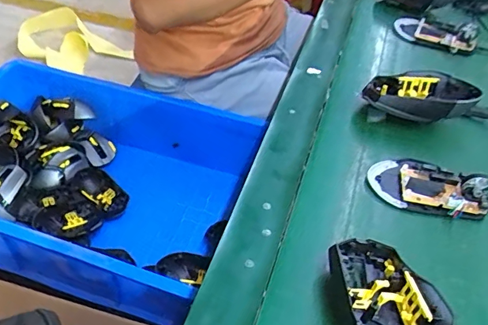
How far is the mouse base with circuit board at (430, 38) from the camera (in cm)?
63.9
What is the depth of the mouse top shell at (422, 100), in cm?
51.5
